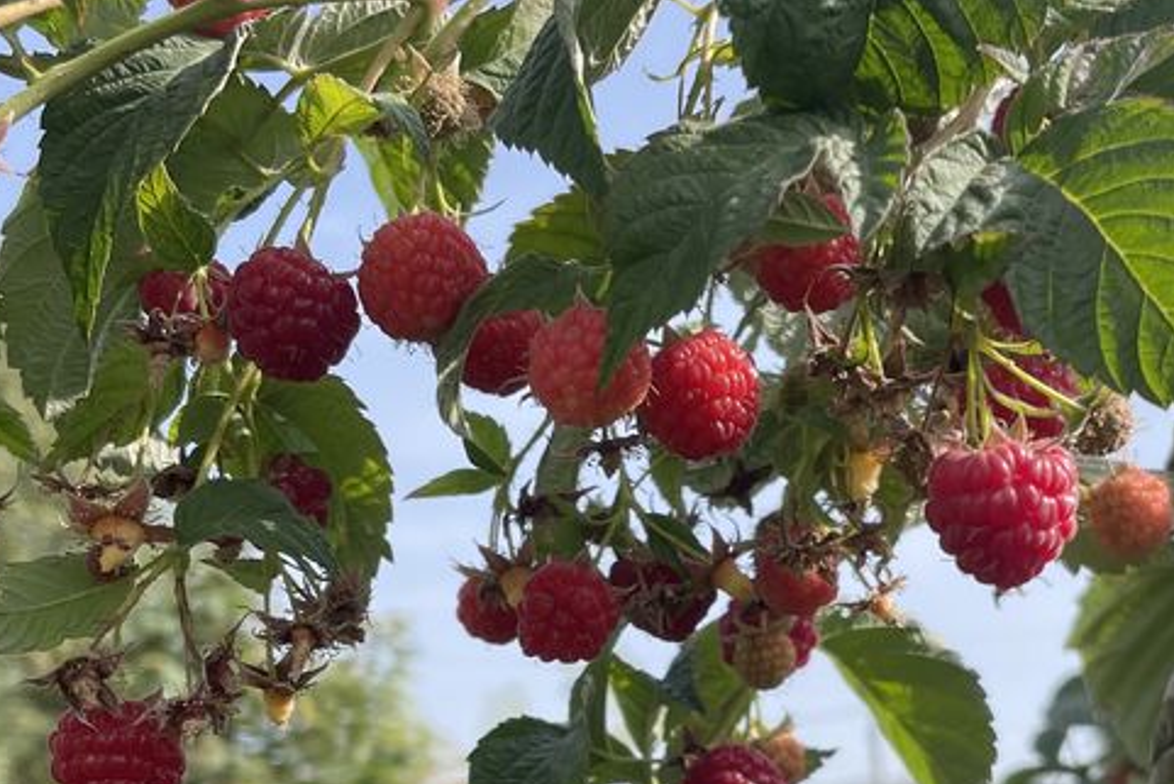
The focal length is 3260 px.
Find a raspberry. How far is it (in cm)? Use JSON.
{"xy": [1001, 509], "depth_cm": 46.0}
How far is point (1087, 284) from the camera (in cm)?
43.5
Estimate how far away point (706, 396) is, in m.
0.46
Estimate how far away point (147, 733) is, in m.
0.48
